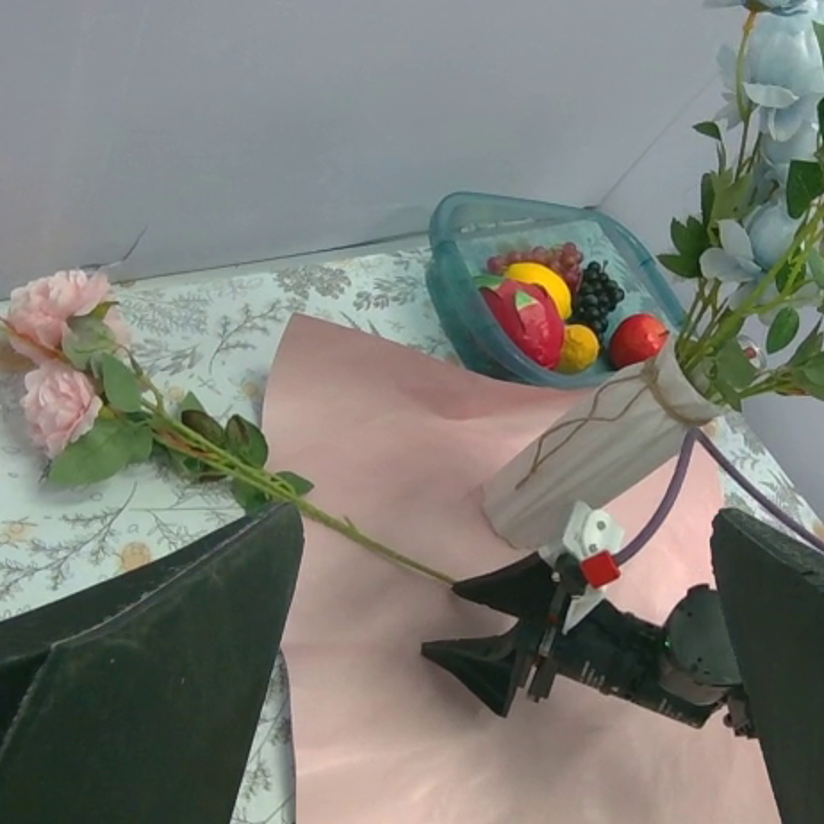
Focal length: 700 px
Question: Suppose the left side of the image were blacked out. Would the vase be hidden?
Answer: no

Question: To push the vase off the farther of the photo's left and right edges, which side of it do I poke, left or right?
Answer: right

